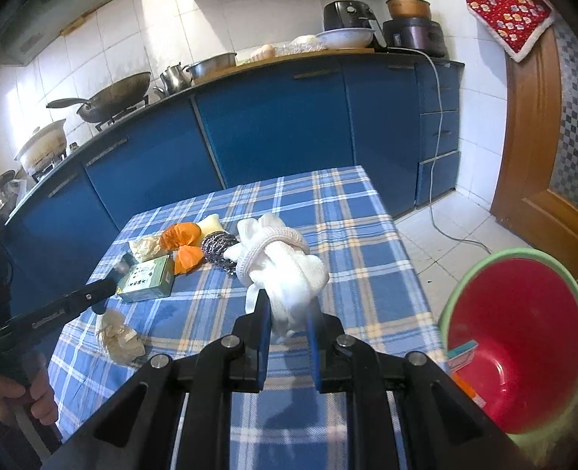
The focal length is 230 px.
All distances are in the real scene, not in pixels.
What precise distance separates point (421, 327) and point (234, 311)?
18.5 cm

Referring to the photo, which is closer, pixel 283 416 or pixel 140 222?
pixel 283 416

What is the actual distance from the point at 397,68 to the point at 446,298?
89.4 centimetres

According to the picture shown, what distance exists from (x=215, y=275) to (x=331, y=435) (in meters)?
0.225

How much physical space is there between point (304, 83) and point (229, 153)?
0.310 meters

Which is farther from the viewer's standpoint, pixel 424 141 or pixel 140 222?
pixel 424 141

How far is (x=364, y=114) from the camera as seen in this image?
0.719 meters

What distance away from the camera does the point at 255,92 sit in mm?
562

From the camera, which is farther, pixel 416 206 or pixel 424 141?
pixel 416 206

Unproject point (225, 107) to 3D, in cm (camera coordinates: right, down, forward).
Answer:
(-17.3, -34.9, 55.8)

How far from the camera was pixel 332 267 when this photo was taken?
251 millimetres

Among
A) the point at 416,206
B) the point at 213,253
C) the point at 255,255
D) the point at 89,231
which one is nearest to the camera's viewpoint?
the point at 255,255

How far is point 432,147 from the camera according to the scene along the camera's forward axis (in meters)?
0.923

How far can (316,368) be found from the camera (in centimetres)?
6.8

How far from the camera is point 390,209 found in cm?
103.5

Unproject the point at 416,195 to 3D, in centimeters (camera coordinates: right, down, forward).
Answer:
(64.9, -20.3, 105.7)

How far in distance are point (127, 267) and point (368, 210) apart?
30.5 centimetres

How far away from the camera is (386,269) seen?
0.229 meters

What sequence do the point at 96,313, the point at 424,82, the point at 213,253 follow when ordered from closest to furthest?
the point at 96,313, the point at 213,253, the point at 424,82

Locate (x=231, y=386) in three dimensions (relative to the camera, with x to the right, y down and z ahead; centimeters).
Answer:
(-1.8, 4.8, 6.1)

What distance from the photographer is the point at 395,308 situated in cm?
19.2

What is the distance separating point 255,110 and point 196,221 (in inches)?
15.20

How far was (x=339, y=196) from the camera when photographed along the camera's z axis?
1.174 feet
